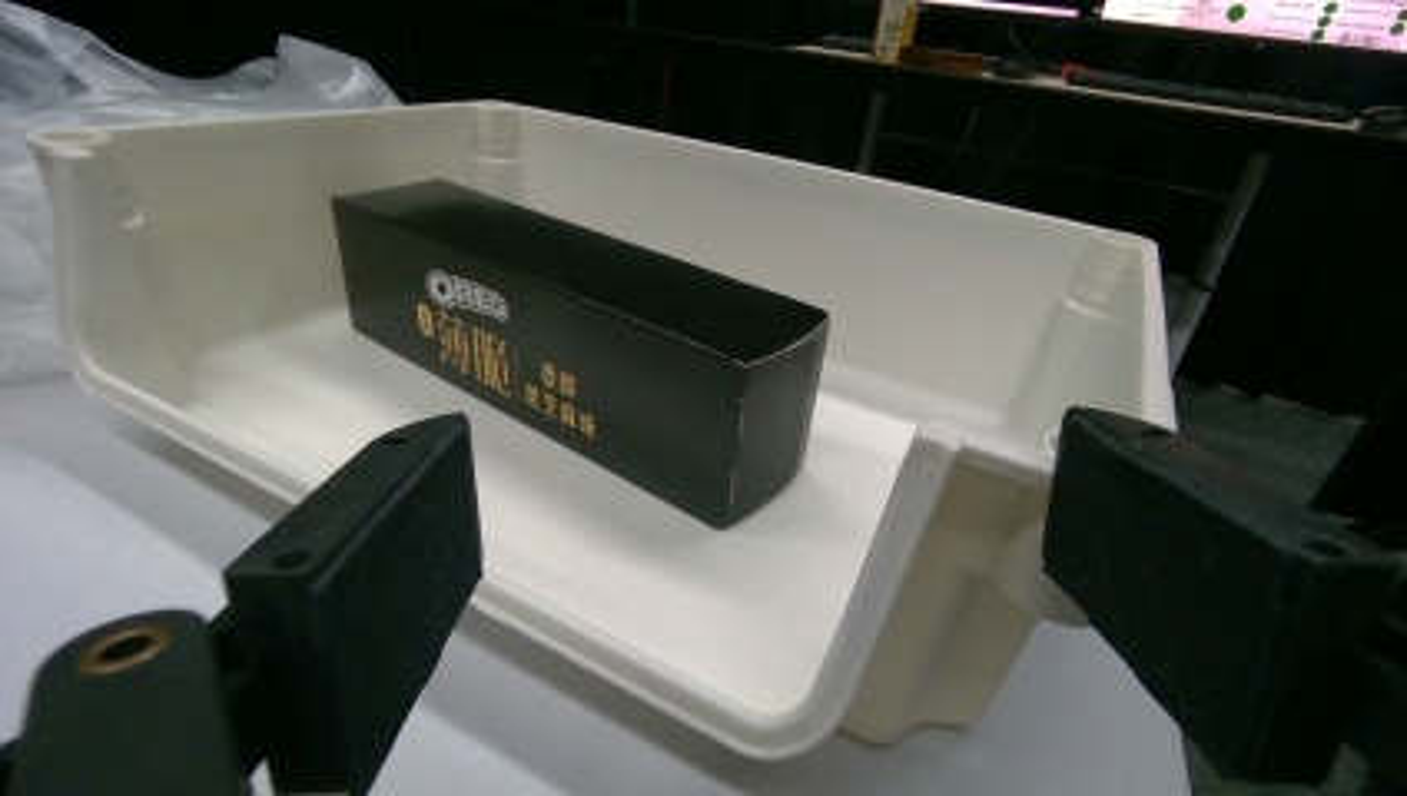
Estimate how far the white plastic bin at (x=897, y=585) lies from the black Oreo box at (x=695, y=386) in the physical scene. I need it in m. About 0.093 meters
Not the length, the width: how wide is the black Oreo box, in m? About 0.067 meters
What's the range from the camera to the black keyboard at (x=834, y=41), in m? About 1.650 meters
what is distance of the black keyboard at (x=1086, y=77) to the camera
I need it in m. About 1.384 meters
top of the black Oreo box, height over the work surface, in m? About 0.057 meters
